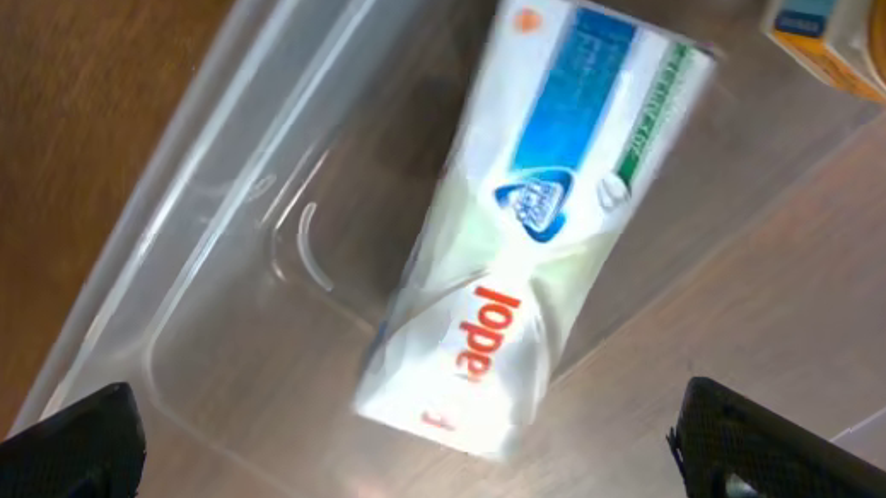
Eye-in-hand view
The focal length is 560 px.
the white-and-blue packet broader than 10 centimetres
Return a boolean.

false

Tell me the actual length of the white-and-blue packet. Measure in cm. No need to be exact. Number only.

12

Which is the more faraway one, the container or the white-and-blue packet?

container

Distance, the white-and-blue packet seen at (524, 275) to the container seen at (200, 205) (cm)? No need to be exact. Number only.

11

